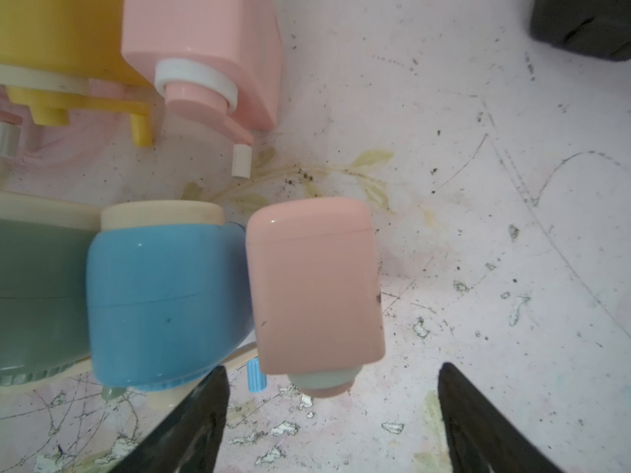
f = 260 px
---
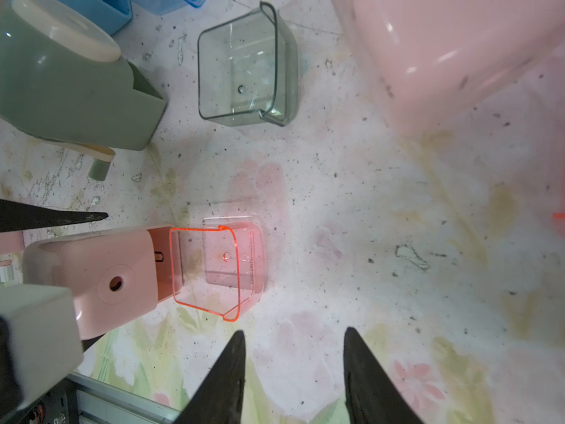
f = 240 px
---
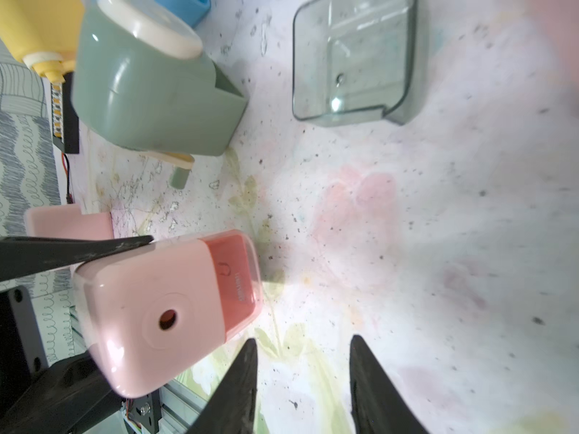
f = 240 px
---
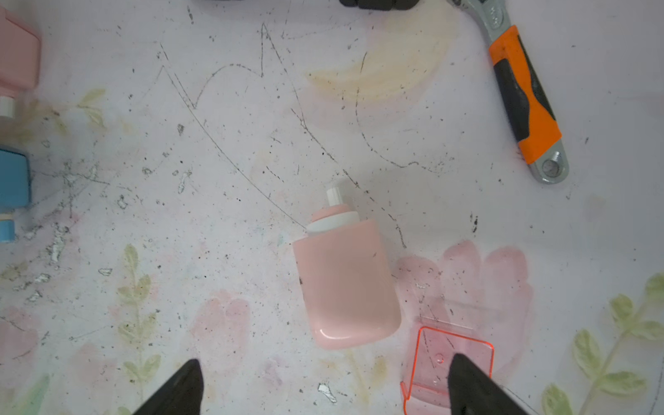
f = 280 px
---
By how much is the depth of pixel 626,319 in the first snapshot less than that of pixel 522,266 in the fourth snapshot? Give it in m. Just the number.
0.059
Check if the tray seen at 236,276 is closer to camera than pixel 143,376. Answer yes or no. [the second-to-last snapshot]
No
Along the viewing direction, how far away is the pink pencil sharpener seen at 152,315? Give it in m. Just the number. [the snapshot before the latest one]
0.109
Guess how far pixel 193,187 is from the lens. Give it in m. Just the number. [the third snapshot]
0.231
